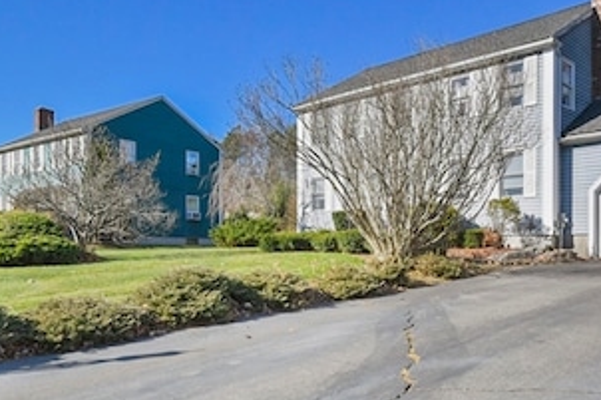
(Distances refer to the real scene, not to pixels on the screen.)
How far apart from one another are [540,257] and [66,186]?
1597 cm

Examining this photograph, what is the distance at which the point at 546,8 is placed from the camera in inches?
811

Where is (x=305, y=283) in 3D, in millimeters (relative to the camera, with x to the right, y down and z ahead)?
(143, 1408, 9534)

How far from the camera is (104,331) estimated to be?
695cm

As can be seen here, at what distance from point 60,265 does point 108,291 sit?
663 cm

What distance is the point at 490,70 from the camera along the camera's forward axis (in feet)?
42.8

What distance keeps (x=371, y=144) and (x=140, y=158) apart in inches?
897

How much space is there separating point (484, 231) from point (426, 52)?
604 centimetres

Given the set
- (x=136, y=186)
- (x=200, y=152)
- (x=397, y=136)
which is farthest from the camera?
(x=200, y=152)

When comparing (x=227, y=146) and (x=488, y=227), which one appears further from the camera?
(x=227, y=146)

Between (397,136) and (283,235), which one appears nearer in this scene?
(397,136)

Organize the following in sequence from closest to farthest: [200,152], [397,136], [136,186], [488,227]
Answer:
[397,136]
[488,227]
[136,186]
[200,152]

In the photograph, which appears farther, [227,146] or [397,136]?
[227,146]

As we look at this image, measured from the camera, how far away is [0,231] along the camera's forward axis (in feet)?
50.7

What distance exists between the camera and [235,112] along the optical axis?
14850 mm

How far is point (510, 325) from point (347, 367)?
7.77 ft

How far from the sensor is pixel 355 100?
13.5 m

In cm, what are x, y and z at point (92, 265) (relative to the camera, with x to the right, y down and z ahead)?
(-473, 160, 1436)

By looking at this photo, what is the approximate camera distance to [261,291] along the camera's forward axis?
8.74 meters

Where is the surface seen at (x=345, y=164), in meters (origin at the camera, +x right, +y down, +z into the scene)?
(1.11, -0.79, 13.08)

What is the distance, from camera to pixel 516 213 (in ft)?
54.6

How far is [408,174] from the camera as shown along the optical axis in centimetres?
1233

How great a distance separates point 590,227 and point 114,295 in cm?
1328
